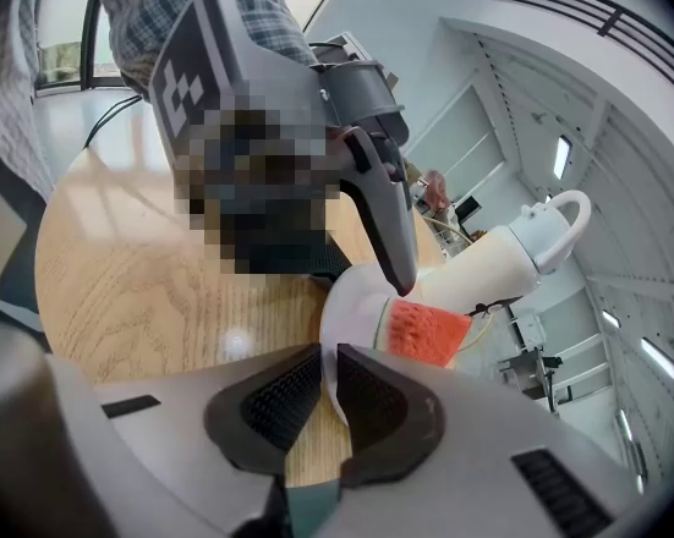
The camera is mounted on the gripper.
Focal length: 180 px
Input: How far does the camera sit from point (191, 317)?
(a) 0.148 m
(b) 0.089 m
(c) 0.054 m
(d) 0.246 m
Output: (b) 0.089 m
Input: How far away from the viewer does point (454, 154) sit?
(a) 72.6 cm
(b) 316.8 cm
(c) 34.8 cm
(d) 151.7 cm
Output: (b) 316.8 cm
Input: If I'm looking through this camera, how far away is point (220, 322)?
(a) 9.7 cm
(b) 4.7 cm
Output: (a) 9.7 cm
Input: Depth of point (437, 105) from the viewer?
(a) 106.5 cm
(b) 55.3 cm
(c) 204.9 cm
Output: (c) 204.9 cm
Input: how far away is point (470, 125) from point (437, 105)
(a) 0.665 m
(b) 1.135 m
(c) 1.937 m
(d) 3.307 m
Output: (b) 1.135 m
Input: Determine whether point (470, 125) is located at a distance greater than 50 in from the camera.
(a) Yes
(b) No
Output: (a) Yes
